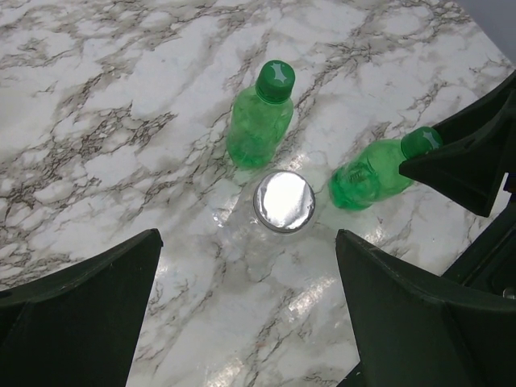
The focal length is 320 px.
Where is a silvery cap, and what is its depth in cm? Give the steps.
Position in the image: (284, 201)
Endpoints: (262, 179), (305, 223)
Apparent span = sqrt((305 - 262)**2 + (223 - 179)**2) = 62 px
Actual span ~ 5.1 cm
Distance = focal length * actual span / apparent span = 320 * 5.1 / 62 = 26.3 cm
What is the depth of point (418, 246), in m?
0.424
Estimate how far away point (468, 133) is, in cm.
26.7
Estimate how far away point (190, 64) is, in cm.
42.4
